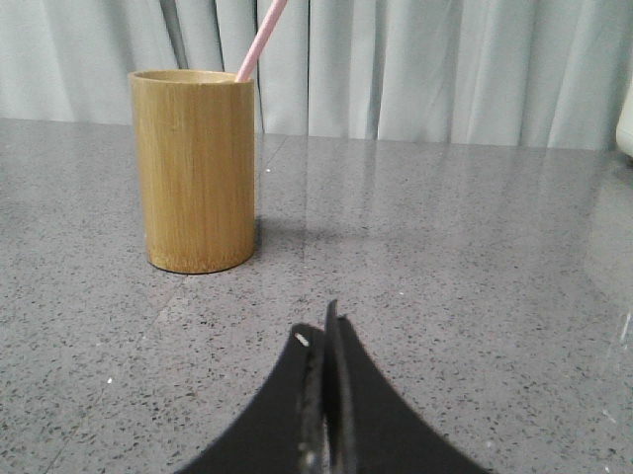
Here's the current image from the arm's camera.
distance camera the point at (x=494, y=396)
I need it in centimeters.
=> It's about 23.8cm away.
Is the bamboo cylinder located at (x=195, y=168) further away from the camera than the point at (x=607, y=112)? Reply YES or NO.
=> NO
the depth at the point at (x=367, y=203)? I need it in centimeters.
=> Estimated at 48.9cm.
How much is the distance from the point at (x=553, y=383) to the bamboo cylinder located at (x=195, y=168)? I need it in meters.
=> Just about 0.239m.
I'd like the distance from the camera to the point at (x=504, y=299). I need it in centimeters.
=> Looks like 32.3cm.
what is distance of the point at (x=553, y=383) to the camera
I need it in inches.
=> Roughly 9.8in from the viewpoint.
